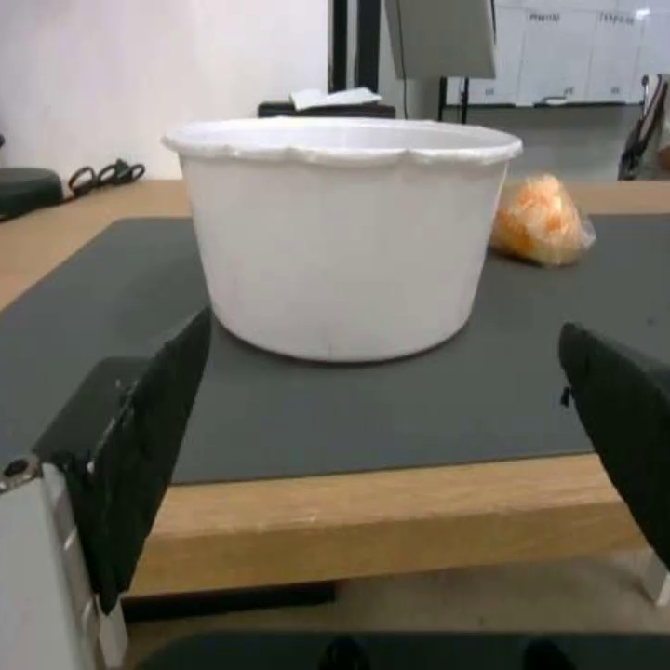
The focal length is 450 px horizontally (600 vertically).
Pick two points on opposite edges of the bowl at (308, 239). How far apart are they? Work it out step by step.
Physical span ≈ 18.1 cm
Edge pixels: (197, 238), (488, 242)
Span in pixels = √((488 - 197)² + (242 - 238)²) = 291 px
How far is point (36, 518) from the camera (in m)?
0.07
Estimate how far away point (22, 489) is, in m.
0.07
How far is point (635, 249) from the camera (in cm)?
47.8
